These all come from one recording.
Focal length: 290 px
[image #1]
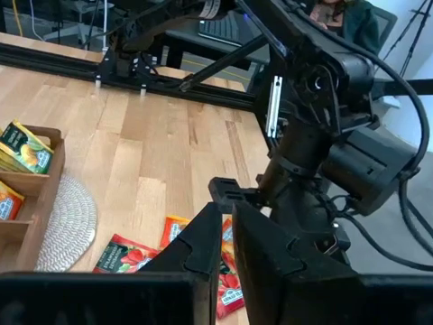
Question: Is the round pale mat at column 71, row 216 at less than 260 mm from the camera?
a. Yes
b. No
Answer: b.

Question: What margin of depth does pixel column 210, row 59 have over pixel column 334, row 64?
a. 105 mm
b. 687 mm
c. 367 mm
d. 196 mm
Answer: b.

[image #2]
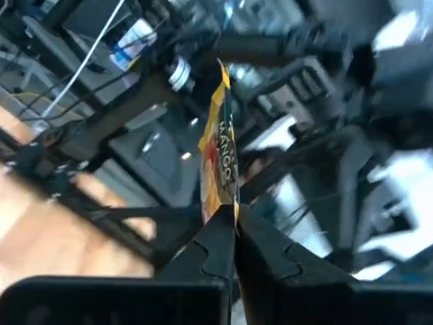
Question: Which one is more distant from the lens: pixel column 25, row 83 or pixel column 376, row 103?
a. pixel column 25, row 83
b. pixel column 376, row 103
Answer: a.

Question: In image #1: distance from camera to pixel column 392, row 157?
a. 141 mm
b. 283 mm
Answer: b.

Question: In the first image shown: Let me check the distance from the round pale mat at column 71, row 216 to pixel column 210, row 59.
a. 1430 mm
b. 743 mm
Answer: b.

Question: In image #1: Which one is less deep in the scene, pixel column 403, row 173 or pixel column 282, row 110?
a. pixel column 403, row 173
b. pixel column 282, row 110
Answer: a.

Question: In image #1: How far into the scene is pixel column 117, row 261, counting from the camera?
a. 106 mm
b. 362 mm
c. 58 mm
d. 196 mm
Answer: b.

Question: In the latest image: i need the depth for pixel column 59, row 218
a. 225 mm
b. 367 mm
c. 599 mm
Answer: c.

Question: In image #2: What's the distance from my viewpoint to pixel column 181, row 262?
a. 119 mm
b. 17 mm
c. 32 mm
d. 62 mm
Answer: d.

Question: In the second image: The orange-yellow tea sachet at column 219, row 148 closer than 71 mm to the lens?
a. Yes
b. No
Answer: b.

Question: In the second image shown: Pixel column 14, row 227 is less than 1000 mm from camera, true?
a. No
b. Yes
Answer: b.

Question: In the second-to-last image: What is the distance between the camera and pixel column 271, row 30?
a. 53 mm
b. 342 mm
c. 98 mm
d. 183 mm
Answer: b.

